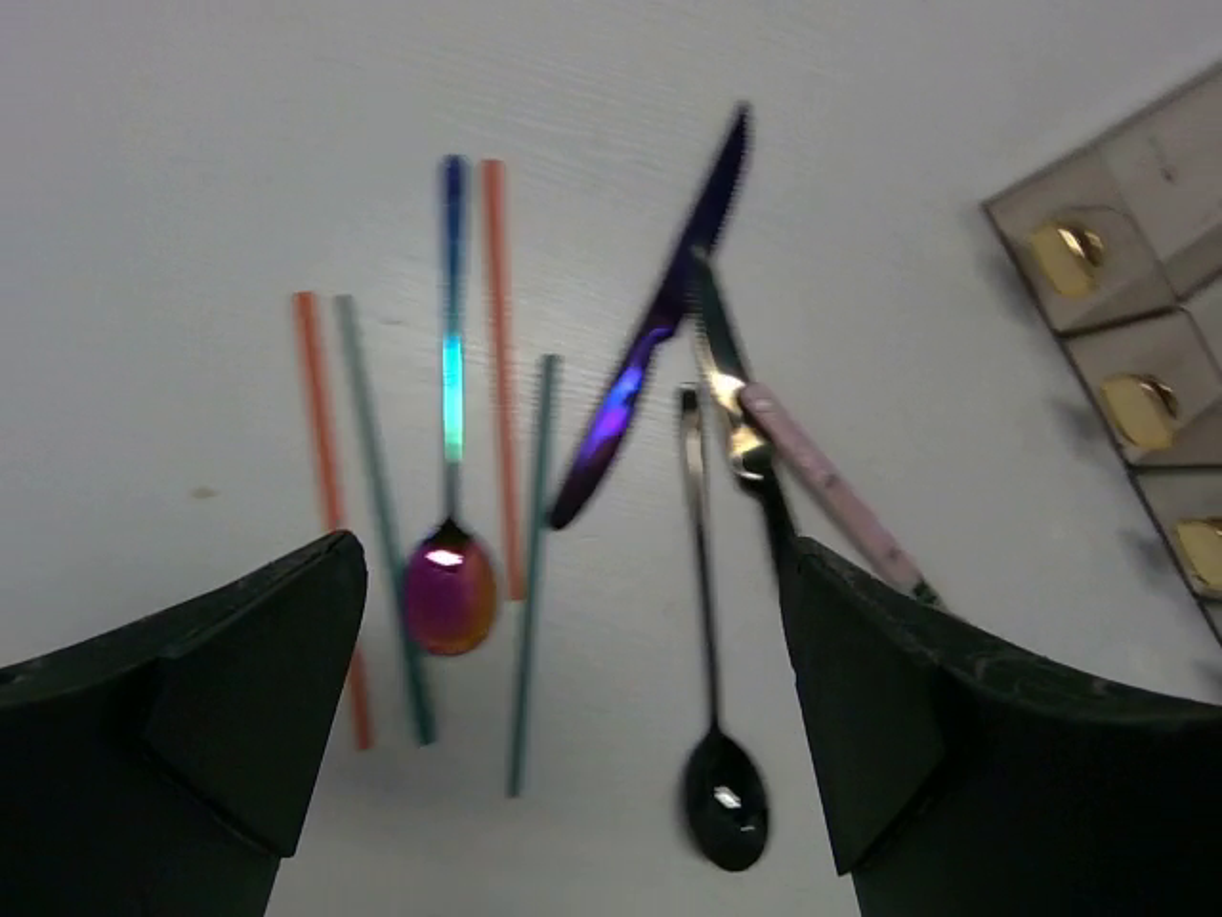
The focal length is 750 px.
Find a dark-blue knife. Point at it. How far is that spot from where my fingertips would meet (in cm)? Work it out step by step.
Where the fingertips would meet: pixel (569, 550), depth ≈ 14.9 cm
Dark-blue knife: pixel (646, 354), depth ≈ 33.2 cm
Ahead = object depth − fingertip depth = 33.2 − 14.9 = 18.3 cm
Right of the fingertips ≈ 2.7 cm
Down from the fingertips ≈ -6.6 cm
Distance = √(ahead² + right² + down²) = √(18.3² + 2.7² + (-6.6)²) = 19.6 cm
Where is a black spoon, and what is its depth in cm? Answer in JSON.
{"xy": [715, 736], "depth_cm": 33.3}
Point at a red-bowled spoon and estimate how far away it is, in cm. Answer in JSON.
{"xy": [451, 583], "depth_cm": 29.5}
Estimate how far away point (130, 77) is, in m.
0.29
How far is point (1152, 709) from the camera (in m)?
0.06
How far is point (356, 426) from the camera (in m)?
0.31
